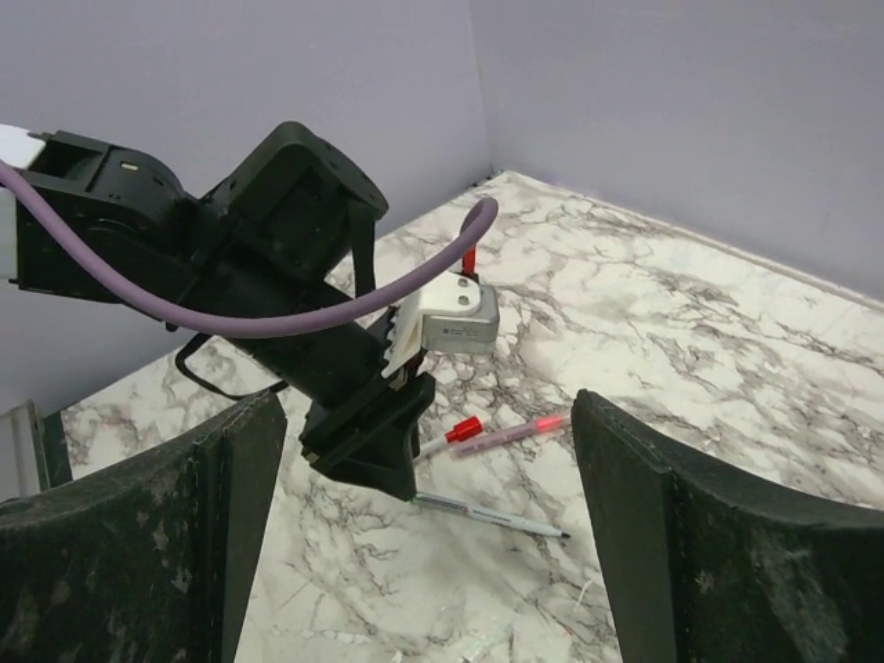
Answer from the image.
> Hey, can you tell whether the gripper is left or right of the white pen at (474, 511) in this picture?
Left.
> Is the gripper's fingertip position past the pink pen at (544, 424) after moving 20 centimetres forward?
Yes.
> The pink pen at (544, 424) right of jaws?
Yes.
